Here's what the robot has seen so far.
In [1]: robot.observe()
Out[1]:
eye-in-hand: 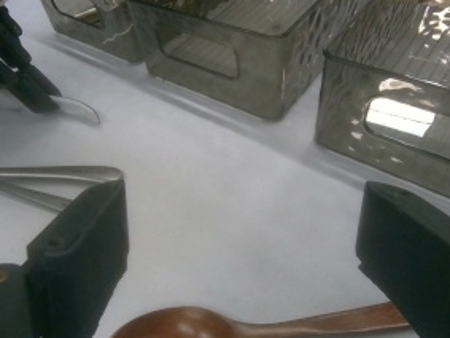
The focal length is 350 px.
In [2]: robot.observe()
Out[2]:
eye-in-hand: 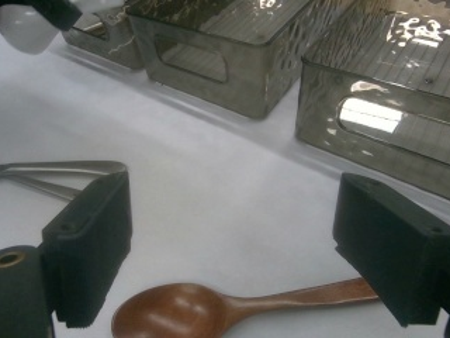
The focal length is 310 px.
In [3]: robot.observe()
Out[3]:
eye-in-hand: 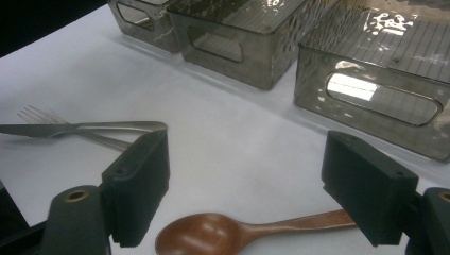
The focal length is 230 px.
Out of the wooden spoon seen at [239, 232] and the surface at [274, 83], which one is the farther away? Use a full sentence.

Out of the wooden spoon seen at [239, 232] and the surface at [274, 83], the one further from the camera is the surface at [274, 83].

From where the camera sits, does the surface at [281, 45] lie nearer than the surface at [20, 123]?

Yes

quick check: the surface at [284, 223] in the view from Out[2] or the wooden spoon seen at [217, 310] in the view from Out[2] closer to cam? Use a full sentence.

Looking at the surface at [284, 223] in the view from Out[2] and the wooden spoon seen at [217, 310] in the view from Out[2], what sits nearer the lens is the wooden spoon seen at [217, 310] in the view from Out[2].

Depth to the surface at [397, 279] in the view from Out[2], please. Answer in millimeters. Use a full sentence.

The surface at [397, 279] in the view from Out[2] has a depth from the camera of 77 millimeters.

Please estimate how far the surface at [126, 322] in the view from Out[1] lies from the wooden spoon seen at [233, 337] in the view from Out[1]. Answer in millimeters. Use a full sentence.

Between the surface at [126, 322] in the view from Out[1] and the wooden spoon seen at [233, 337] in the view from Out[1], the distance is 65 millimeters.

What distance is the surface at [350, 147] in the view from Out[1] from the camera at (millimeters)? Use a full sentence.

The camera is separated from the surface at [350, 147] in the view from Out[1] by 247 millimeters.

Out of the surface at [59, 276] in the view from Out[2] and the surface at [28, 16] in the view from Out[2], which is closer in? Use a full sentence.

Weighing the surface at [59, 276] in the view from Out[2] against the surface at [28, 16] in the view from Out[2] for camera distance, the nearer is the surface at [59, 276] in the view from Out[2].

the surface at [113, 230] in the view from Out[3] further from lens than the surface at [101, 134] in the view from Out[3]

No

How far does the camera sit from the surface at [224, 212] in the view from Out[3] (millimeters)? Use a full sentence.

The surface at [224, 212] in the view from Out[3] lies at roughly 200 millimeters from the camera.

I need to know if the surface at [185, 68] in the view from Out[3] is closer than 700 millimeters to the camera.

Yes

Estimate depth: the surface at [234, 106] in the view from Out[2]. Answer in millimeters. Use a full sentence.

Relative to the camera, the surface at [234, 106] in the view from Out[2] sits at a depth of 289 millimeters.

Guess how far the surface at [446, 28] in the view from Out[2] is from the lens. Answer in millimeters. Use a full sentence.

Measured from the camera, the surface at [446, 28] in the view from Out[2] is 353 millimeters away.

